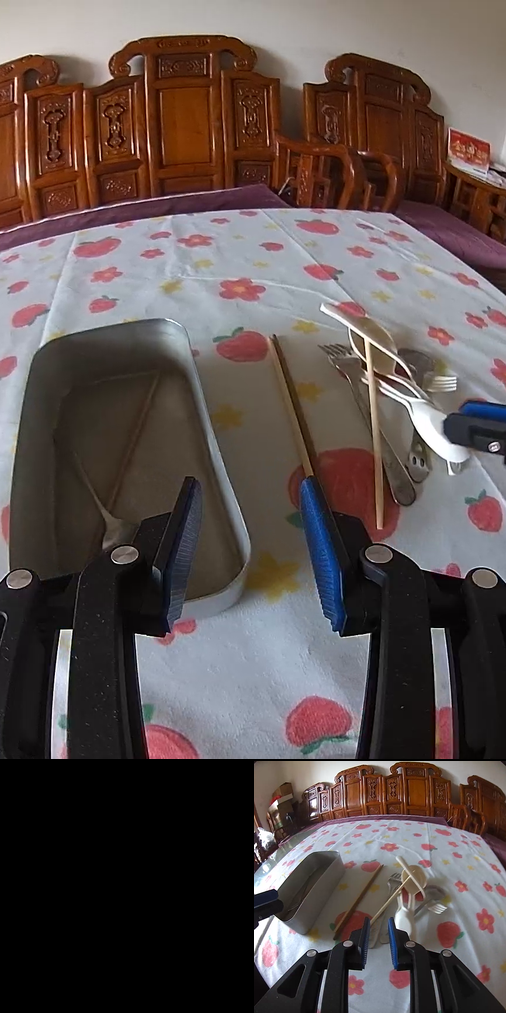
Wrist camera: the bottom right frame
1. Camera-to-spot at (298, 958) range? (Unit: meters) Just the number.
0.153
2. Depth of the white spoon at (405, 918) from the viewer? (Unit: meters) Just the number.
0.170
3. Could you figure out which of the pale chopstick at (391, 897) and the spot at (393, 943) is farther away?
pale chopstick at (391, 897)
4. How far from the camera would you say the spot at (297, 887) is? (Unit: meters) Just the number.
0.271
5. When you look at this picture and think about how far things are from the camera, which would you say is nearer, the spot at (420, 932) or the spot at (326, 831)?
spot at (420, 932)
6. How far is the spot at (282, 863) from where the picture was taken? (Unit: meters) Just the number.
0.427
